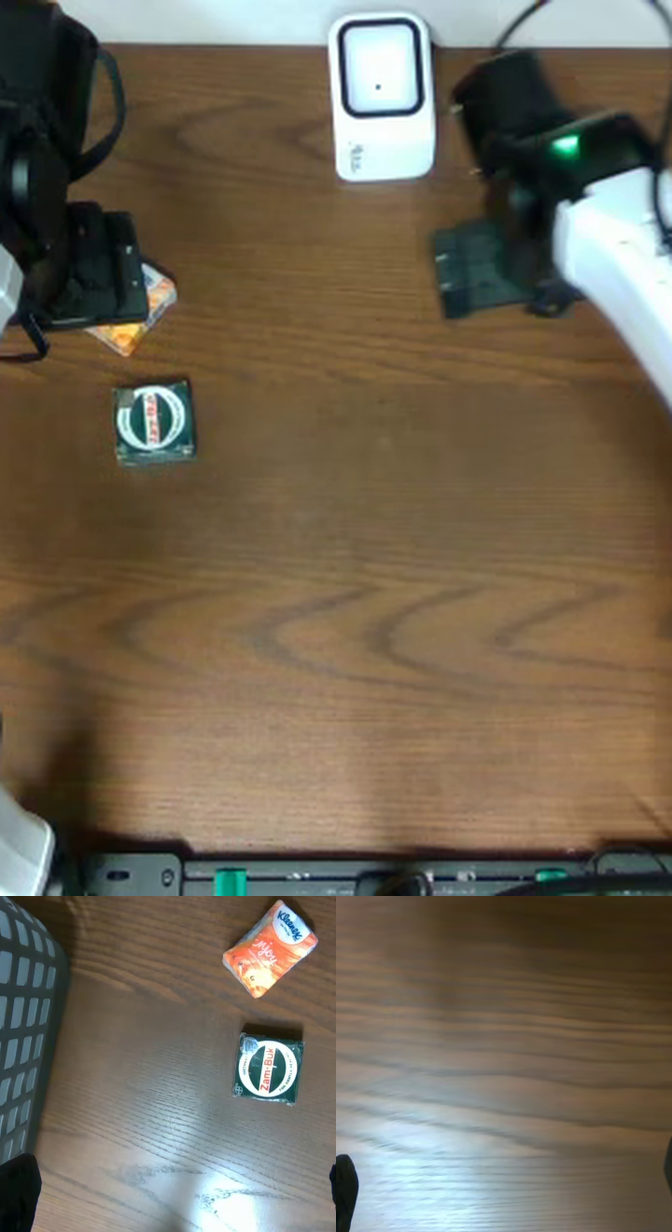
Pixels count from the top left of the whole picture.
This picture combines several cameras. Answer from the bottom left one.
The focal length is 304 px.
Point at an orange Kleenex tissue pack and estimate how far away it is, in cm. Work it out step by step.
Pixel: (270, 949)
Endpoints: (239, 980), (301, 918)
Apparent size = √((301 - 239)² + (980 - 918)²) = 88 px
Actual size ≈ 7.6 cm
Depth = focal length · actual size / apparent size = 304 · 7.6 / 88 = 26.3 cm
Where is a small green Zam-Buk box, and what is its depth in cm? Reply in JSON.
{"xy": [269, 1068], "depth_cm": 29.6}
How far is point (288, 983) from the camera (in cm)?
30.4
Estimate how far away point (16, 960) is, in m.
0.234
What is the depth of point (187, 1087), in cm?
33.8
